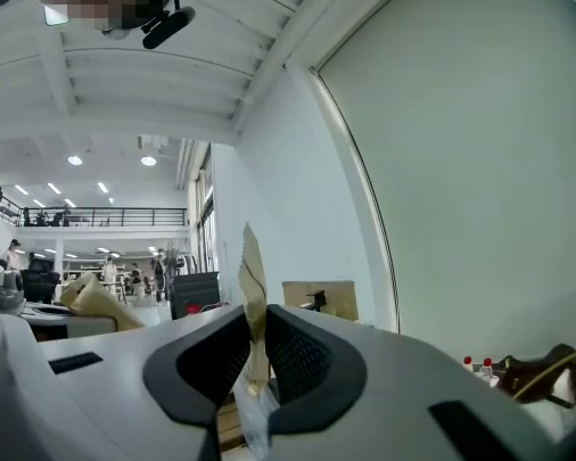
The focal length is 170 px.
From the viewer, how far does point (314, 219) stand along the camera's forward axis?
3.383ft

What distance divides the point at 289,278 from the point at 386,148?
1.02 meters

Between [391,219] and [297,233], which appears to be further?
[297,233]

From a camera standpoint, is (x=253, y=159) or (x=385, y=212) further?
(x=253, y=159)

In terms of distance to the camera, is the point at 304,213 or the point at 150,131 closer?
the point at 304,213

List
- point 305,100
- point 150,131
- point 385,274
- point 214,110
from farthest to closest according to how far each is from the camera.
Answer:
point 214,110, point 150,131, point 305,100, point 385,274

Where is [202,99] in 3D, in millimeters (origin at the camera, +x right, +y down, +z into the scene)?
(-894, -1415, 1404)

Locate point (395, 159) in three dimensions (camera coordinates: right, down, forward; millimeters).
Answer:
(564, -350, 788)

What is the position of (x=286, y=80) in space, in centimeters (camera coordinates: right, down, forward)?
(2.4, -125.5, 114.7)

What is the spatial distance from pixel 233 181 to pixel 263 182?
2.527ft

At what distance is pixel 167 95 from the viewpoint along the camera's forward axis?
1.17 metres

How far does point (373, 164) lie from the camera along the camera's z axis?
34.77 inches

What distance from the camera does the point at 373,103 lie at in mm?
815

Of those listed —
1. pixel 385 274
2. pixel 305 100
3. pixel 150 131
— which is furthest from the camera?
pixel 150 131

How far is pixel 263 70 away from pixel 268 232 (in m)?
1.50

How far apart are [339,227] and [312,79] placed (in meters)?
1.11

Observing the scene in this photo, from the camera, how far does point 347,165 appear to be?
0.85m

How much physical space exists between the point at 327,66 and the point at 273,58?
0.47 meters

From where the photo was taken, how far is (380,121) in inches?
31.95

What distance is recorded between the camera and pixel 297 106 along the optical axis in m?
1.08

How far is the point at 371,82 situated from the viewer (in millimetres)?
792

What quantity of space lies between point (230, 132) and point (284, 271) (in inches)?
65.64

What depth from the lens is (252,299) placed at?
0.308 feet
